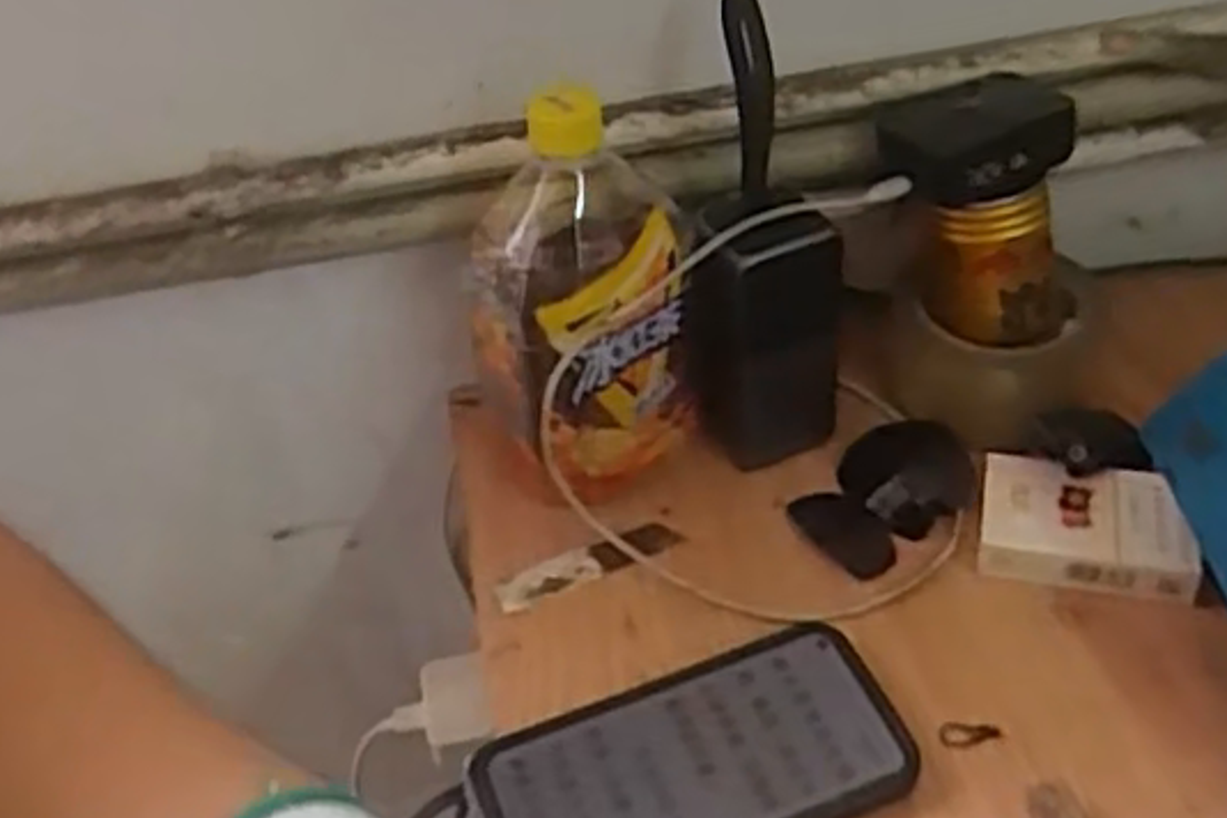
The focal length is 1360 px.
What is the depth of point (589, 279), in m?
0.562
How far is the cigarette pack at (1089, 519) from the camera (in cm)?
59.6
